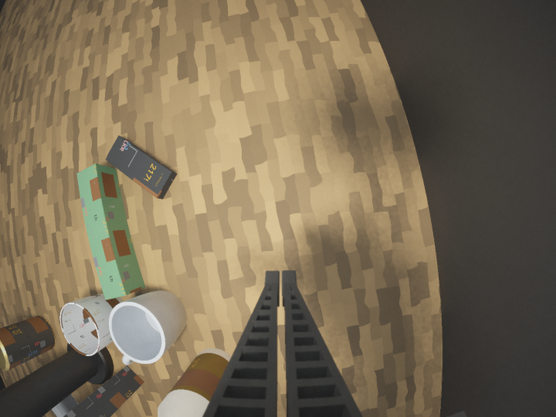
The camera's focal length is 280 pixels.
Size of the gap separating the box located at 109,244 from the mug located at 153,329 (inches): 0.3 inches
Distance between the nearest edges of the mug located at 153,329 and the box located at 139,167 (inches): 4.6 inches
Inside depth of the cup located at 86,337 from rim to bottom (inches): 3.1 inches
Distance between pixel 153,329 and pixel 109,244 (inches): 5.1 inches
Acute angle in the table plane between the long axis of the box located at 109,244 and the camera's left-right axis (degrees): 73°
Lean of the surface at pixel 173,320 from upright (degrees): 3°
